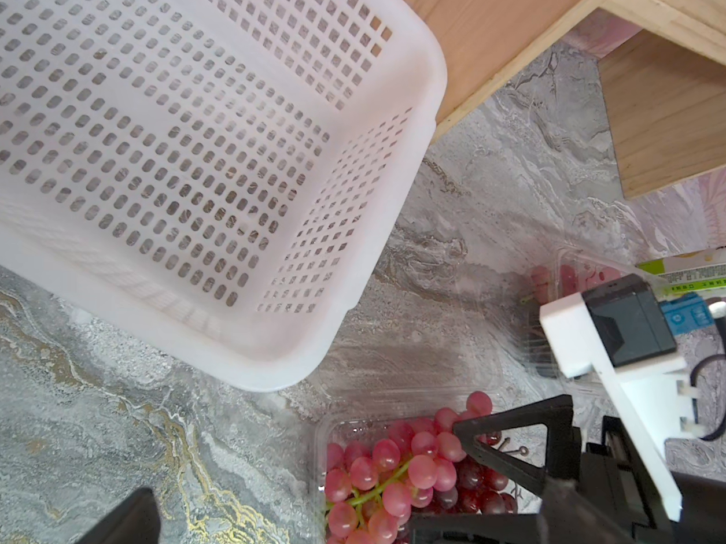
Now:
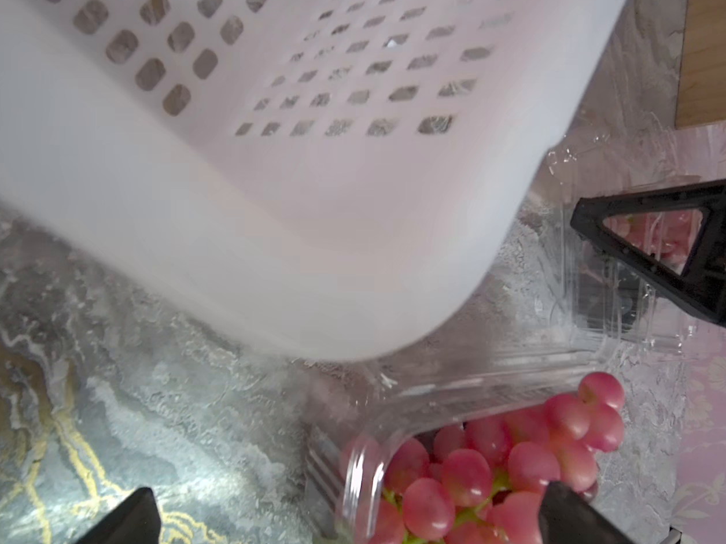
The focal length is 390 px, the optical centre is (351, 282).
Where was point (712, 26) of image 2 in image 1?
[628, 121]
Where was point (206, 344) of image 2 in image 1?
[255, 412]
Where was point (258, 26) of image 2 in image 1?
[266, 253]
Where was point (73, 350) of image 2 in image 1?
[195, 419]
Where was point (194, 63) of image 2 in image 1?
[238, 280]
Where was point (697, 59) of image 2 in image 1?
[625, 146]
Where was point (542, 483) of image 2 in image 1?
[440, 470]
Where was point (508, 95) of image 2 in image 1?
[328, 297]
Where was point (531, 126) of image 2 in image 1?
[336, 307]
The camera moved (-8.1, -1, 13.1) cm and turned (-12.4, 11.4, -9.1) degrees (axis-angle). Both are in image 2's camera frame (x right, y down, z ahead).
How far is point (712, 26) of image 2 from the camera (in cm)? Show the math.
In image 1: (628, 121)
Lens distortion: small, but non-square pixels can throw off triangulation
Depth ≈ 42.1 cm
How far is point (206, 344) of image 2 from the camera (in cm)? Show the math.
In image 1: (255, 412)
Lens distortion: small, but non-square pixels can throw off triangulation
Depth ≈ 14.6 cm
